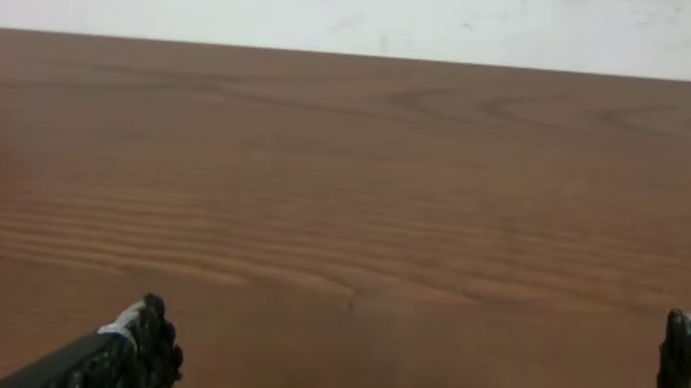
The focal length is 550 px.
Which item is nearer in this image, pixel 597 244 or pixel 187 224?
pixel 597 244

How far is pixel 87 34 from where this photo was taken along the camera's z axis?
0.662 meters

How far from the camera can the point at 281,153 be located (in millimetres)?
453

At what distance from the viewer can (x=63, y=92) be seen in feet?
1.794

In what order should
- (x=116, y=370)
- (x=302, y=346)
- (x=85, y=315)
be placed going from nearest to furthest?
1. (x=116, y=370)
2. (x=302, y=346)
3. (x=85, y=315)

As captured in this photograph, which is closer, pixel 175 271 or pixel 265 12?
pixel 175 271

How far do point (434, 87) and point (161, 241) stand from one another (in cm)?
30.4

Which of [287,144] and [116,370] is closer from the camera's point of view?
[116,370]

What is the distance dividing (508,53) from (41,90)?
0.467 meters

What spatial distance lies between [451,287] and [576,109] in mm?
278

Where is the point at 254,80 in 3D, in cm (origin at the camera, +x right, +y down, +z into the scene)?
(-8.9, -11.5, 56.6)

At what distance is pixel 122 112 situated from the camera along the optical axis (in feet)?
1.679

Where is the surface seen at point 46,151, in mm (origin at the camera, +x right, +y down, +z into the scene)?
(-230, -34, 462)

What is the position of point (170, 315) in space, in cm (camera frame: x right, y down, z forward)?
(-9.4, 6.6, 32.3)

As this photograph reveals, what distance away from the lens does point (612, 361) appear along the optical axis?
0.283 meters

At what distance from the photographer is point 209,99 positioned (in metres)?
0.531

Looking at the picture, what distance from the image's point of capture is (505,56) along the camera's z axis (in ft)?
1.920

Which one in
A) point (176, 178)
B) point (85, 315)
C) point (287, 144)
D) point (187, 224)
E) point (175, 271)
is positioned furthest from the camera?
point (287, 144)

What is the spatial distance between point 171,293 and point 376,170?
173 mm

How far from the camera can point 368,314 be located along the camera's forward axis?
318 millimetres

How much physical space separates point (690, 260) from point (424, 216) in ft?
0.591

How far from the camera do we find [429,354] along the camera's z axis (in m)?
0.294

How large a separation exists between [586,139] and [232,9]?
399 mm
